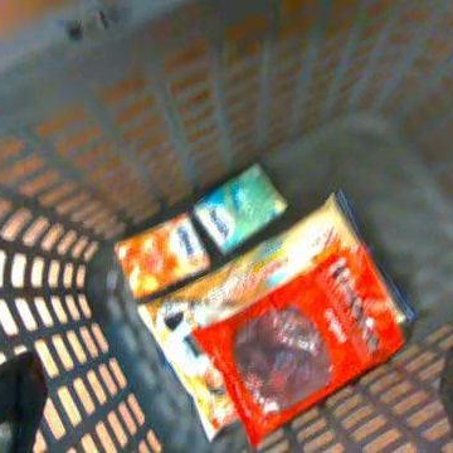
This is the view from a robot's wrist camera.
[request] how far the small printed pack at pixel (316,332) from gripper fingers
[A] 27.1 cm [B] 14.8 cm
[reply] A
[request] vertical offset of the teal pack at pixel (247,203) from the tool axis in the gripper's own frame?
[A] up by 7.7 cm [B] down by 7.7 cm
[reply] B
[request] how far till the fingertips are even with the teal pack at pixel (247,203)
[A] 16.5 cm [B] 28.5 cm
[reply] B
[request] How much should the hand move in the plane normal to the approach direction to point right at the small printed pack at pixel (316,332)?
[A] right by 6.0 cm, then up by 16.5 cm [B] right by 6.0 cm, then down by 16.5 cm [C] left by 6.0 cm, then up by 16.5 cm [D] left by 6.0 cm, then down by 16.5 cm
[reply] B
